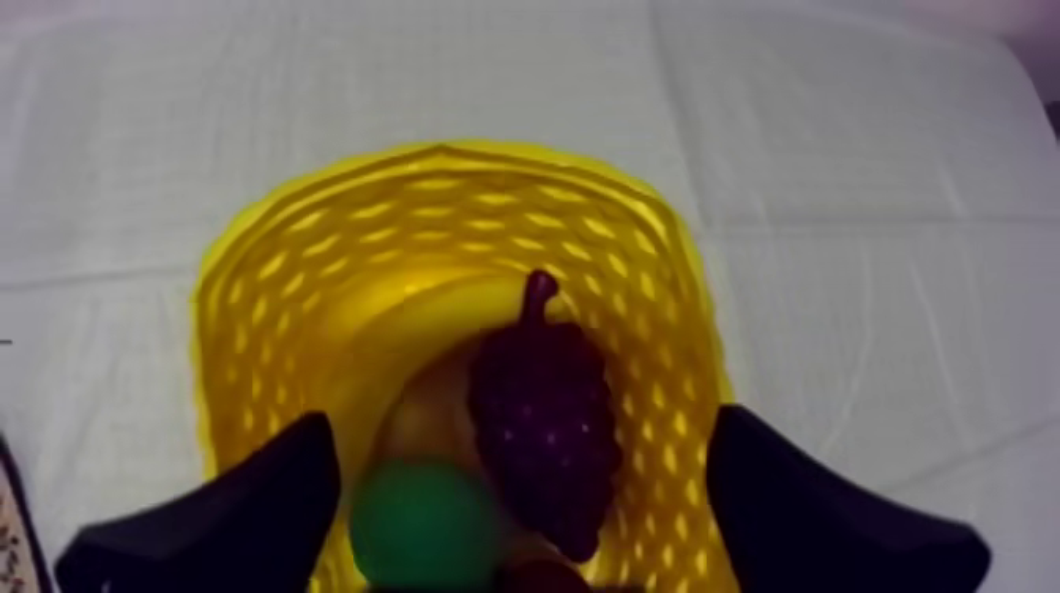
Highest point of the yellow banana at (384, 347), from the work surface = 3.6 cm.
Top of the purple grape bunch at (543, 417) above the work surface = 5.0 cm.
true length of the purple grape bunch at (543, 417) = 11.1 cm.
